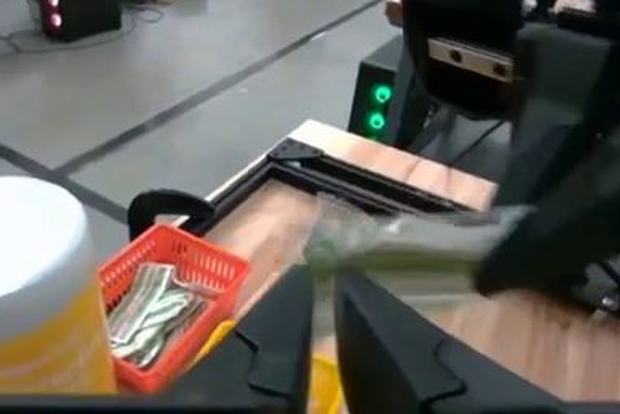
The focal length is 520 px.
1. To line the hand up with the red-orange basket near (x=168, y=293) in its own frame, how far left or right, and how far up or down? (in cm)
Shift 11.2 cm to the left and 18.3 cm down.
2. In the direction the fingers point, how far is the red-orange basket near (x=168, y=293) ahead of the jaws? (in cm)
About 33.0 cm along the axis.
